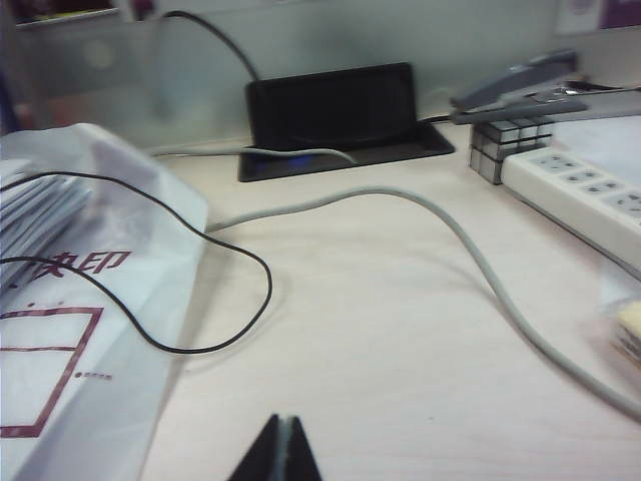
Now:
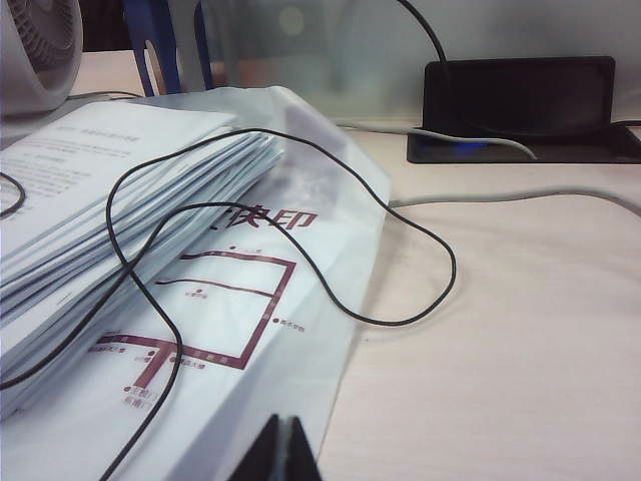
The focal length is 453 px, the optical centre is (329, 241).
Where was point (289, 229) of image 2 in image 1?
[97, 273]
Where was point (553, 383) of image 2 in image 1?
[358, 371]
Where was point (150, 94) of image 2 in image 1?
out of view
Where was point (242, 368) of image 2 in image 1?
[38, 435]
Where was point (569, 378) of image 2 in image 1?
[372, 363]
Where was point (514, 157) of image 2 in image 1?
[336, 164]
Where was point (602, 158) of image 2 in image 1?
[410, 155]
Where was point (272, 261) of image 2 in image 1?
[76, 311]
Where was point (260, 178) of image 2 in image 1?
[67, 223]
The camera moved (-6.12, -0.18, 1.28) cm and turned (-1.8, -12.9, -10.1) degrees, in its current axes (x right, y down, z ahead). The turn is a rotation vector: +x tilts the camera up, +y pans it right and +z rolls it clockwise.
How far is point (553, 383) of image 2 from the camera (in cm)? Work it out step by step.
In image 1: (358, 371)
Lens distortion: small
With the camera's turn undone = (358, 371) rotated by (1.8, 12.9, 10.1) degrees = (439, 372)
Parallax in x = 439 - 553 = -114 px
Pixels from centre = 439 - 329 = 110 px
Depth = (focal length * move right - pixels from centre * move ahead) / parallax = (453 * (-6.12) - 110 * 1.28) / (-114) = (-2772.36 - 140.8) / (-114) = -2913.16 / (-114) = 25.6 cm
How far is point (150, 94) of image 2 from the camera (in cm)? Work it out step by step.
In image 1: out of view, so can't triangulate
Depth by eye ~ 55.0 cm
